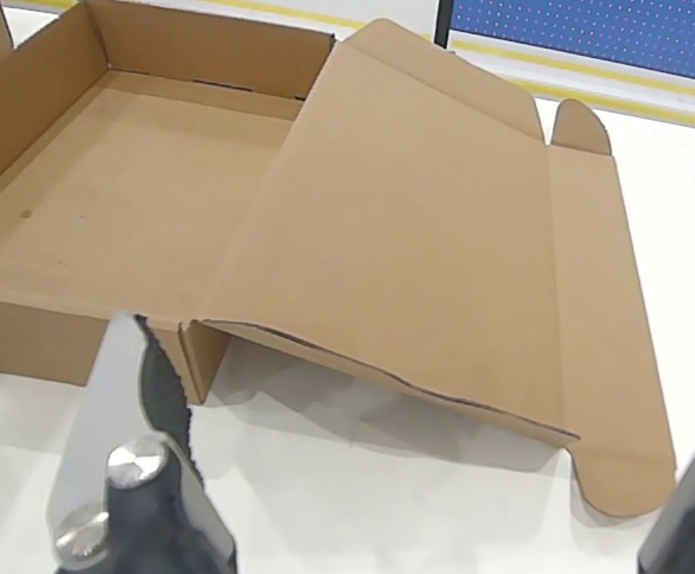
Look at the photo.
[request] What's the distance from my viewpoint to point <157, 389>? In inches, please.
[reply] 4.2 inches.
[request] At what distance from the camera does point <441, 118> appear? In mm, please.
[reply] Estimated at 453 millimeters.
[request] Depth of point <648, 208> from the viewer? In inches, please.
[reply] Approximately 17.6 inches.
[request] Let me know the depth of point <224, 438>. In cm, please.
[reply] Point <224, 438> sits about 30.7 centimeters away.
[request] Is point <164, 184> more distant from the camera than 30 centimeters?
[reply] Yes
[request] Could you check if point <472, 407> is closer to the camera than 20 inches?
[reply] Yes
